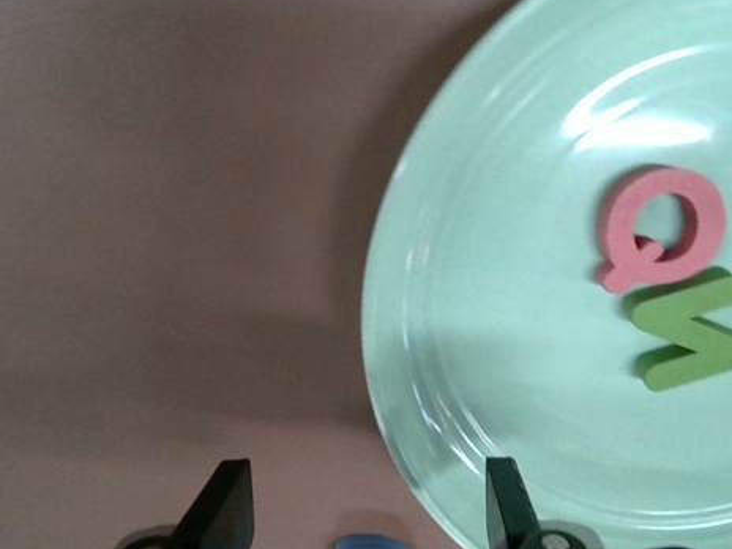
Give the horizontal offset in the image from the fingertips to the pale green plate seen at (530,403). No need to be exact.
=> right 5 cm
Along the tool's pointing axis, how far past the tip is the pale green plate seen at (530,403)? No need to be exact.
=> 2 cm
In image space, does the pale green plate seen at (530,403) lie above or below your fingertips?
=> above
